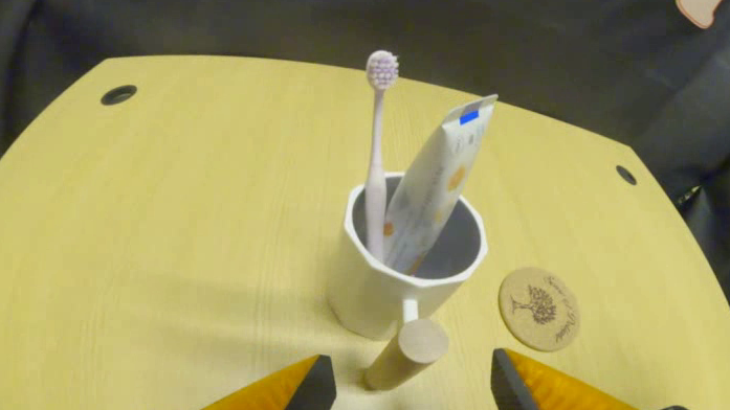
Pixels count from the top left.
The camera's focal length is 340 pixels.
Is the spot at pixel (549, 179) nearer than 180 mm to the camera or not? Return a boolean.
False

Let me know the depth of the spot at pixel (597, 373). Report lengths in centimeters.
Roughly 22.6 cm.

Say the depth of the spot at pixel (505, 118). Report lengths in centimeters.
Roughly 52.9 cm.

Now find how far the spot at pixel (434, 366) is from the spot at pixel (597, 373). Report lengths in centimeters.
Roughly 17.8 cm.

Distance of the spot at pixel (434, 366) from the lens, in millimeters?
Roughly 218 mm.

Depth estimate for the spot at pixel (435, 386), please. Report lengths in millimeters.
Roughly 207 mm.

